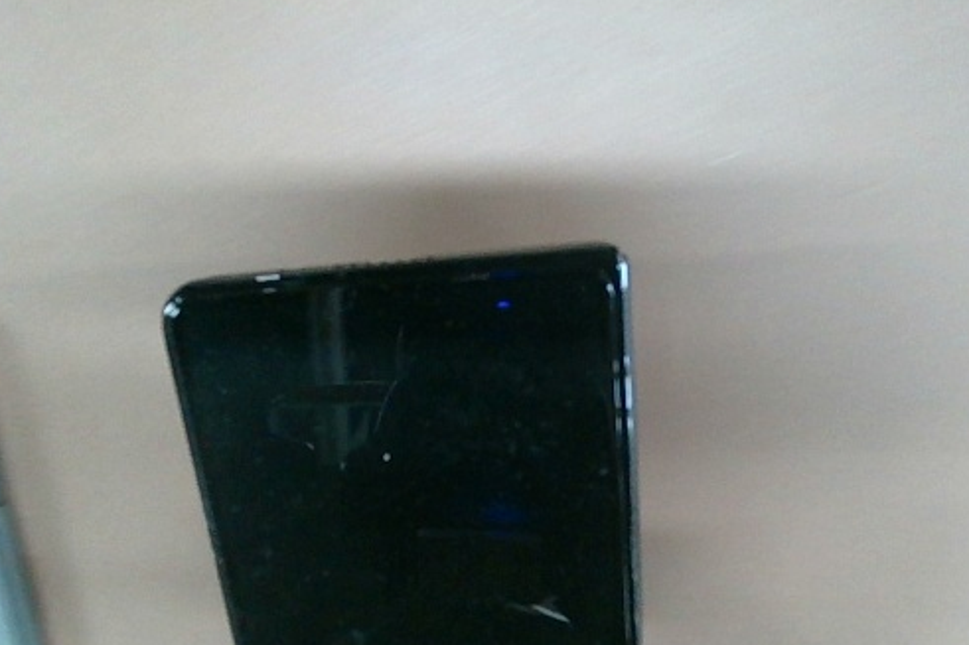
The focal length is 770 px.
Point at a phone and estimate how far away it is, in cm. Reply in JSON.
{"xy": [411, 429], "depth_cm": 11.8}
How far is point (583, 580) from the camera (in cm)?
12.2
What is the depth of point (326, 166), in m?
0.18
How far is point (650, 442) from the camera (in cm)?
20.2
